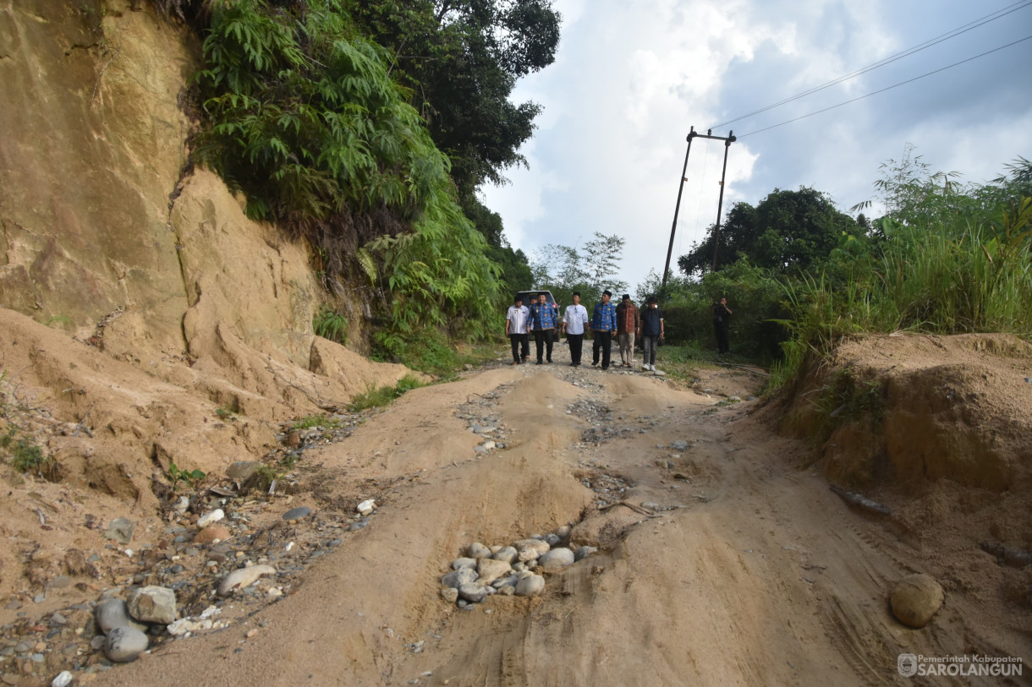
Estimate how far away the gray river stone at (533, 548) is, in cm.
430.5
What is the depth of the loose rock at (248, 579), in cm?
380.3
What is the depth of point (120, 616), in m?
3.39
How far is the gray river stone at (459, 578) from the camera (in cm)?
394.9
